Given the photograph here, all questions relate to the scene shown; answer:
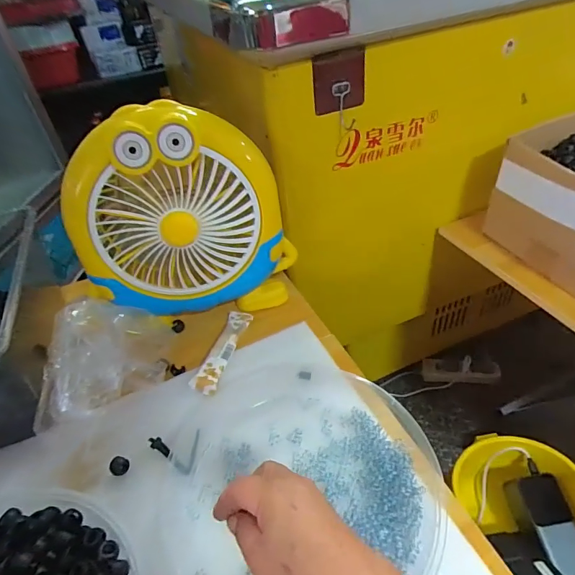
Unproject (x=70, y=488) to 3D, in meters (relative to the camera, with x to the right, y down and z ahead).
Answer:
(-0.217, 0.202, 0.410)

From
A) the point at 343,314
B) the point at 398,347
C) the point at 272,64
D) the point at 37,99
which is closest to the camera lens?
the point at 272,64

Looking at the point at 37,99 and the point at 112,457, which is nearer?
the point at 112,457

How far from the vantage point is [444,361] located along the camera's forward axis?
43.68 inches

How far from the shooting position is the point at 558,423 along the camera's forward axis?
43.41 inches

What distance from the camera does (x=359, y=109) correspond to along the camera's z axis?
1.757 feet

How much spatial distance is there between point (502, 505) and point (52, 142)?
265.3 centimetres

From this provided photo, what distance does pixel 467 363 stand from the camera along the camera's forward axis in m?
1.038

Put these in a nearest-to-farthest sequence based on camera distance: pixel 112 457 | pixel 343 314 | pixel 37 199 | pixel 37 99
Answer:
pixel 112 457 < pixel 343 314 < pixel 37 199 < pixel 37 99

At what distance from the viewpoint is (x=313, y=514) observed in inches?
10.18

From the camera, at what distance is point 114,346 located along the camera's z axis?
43.8cm

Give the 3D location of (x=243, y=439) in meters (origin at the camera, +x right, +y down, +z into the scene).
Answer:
(-0.044, 0.154, 0.417)

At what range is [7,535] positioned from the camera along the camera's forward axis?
0.344 meters

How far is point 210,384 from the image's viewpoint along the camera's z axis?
0.465 m

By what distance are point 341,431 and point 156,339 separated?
0.829 ft

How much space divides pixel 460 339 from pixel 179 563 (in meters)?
0.937

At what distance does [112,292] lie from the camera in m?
0.533

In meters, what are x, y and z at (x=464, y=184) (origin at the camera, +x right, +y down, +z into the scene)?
(0.292, -0.169, 0.676)

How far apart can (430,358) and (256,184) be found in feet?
2.696

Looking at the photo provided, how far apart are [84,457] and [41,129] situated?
2411mm

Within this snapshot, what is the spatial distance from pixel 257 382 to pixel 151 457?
0.431 feet
